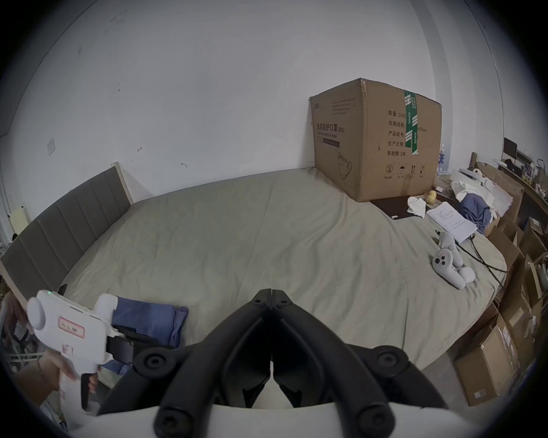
Q: Is point x=321, y=229 further back in the scene than point x=353, y=283? Answer in JSON.
A: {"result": true}
Q: Estimate how far from the lens point x=353, y=199 is. Measure in centimetres. Answer in JSON.
A: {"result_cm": 67.3}
Q: what's the real distance point x=247, y=150 to point x=237, y=257
Measure in centimetres. Answer in JSON.
A: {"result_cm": 84.3}
Q: distance camera point x=260, y=117
Measure in centimetres. Answer in JSON.
A: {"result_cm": 96.9}
Q: Checking: how far is point x=237, y=257 from my camera right now (centimetres)? Answer in JSON.
A: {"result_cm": 45.3}
Q: From the camera's viewpoint, is point x=247, y=150 closer in than point x=323, y=330? Answer in JSON.
A: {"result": false}
